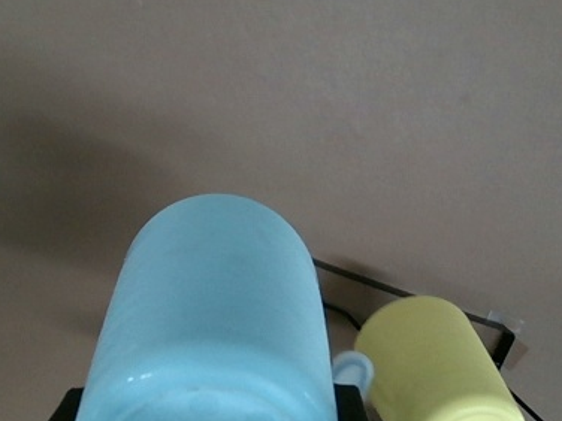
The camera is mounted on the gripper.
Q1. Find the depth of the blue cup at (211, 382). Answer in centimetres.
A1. 11.2 centimetres

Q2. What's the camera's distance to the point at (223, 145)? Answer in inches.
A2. 15.1 inches

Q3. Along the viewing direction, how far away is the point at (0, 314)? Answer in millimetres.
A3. 384 millimetres

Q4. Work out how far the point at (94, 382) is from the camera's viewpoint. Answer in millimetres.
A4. 119 millimetres

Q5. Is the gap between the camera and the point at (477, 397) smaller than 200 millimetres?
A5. no

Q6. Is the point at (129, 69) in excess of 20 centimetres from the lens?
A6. yes

